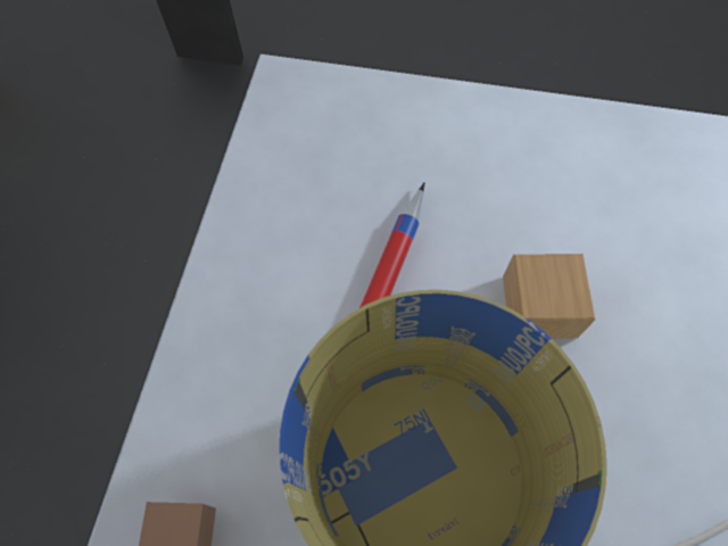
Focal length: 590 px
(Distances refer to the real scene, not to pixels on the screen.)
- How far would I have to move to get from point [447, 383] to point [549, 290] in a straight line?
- Approximately 3.5 inches
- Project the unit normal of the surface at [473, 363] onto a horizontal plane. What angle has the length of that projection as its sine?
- Approximately 86°
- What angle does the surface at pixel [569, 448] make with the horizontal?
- Approximately 86°
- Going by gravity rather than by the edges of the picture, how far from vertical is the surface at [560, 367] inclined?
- Approximately 3°
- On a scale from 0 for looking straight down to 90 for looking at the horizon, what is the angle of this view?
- Approximately 26°
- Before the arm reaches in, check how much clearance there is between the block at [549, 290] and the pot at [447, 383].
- Approximately 1.7 inches
